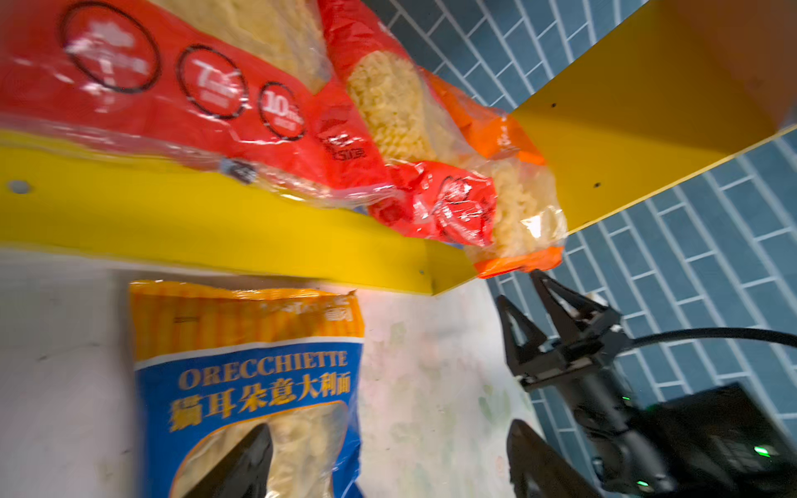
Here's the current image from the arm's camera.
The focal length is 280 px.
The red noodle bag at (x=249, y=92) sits 11.7 cm from the camera.
